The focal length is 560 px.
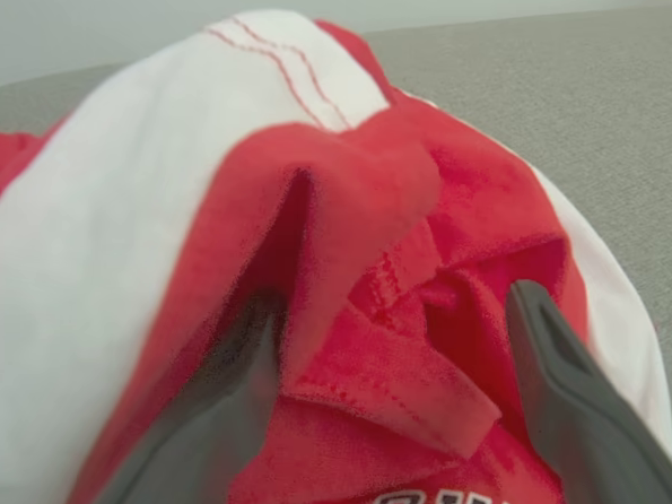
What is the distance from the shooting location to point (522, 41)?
46.9 cm

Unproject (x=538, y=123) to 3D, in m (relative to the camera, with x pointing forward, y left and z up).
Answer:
(0.382, -0.136, 0.085)

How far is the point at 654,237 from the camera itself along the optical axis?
314mm

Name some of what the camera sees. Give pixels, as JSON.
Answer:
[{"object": "clothing", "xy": [94, 249]}]

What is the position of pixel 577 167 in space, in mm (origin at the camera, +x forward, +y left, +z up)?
(353, -152, 53)

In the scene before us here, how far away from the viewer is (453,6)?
683 mm

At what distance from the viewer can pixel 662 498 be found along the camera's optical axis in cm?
6.3

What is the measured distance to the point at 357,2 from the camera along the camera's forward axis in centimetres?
65.2

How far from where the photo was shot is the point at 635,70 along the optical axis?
458mm

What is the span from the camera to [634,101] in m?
0.421

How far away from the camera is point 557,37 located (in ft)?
1.589
